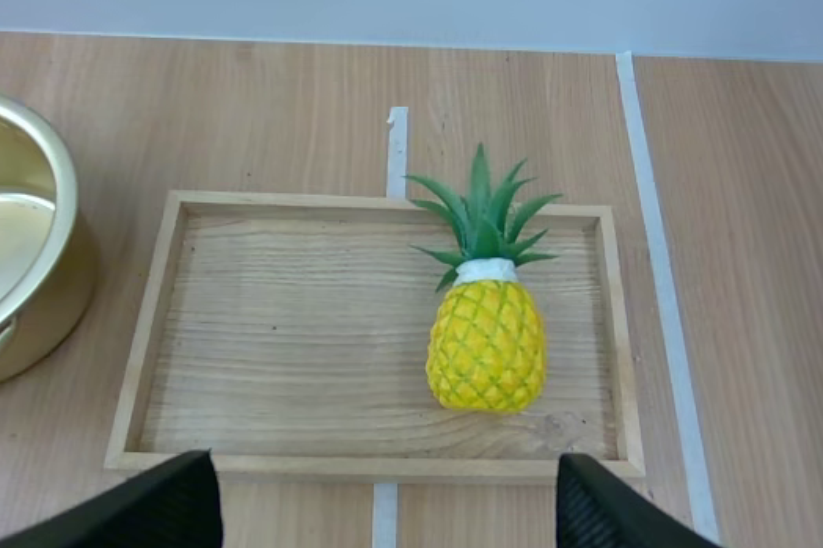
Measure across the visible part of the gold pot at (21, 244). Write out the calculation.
Physical span: about 13.5 cm
Edges: (22, 107), (22, 369)
Apparent span = 369 - 107 = 262 px
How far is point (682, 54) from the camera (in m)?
0.451
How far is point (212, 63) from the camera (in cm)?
42.8
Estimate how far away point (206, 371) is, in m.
0.327
